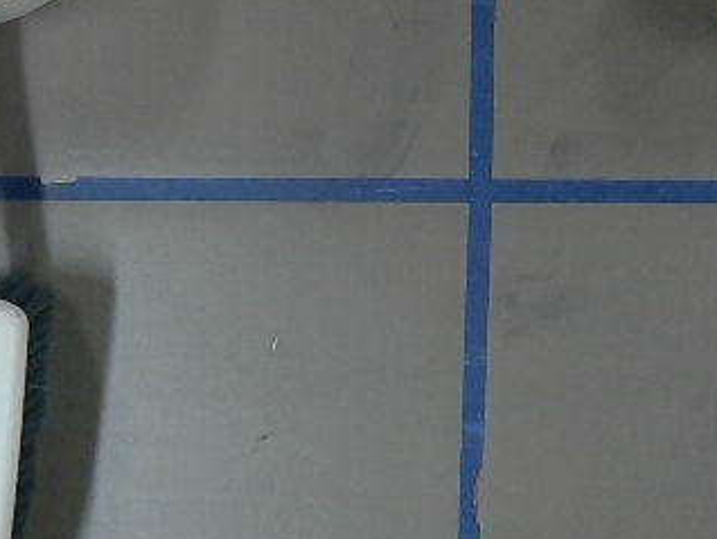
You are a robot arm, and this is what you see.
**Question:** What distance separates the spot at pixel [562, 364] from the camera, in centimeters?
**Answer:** 44.9 centimeters

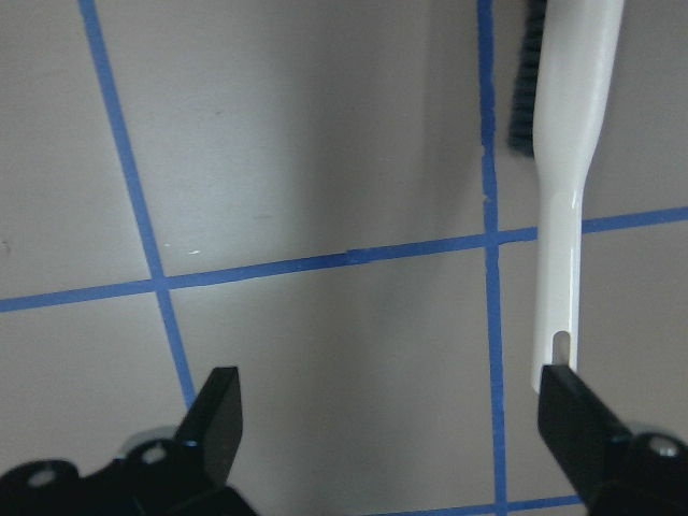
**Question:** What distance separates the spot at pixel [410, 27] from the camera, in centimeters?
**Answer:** 31.1 centimeters

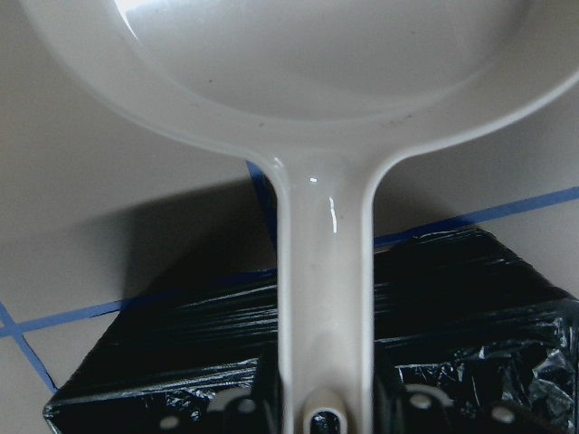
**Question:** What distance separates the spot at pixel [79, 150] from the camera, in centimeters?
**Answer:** 28.4 centimeters

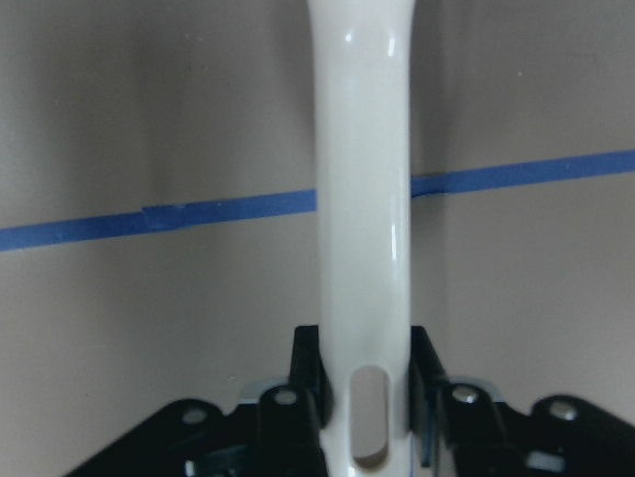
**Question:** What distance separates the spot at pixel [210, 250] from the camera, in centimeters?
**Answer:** 22.0 centimeters

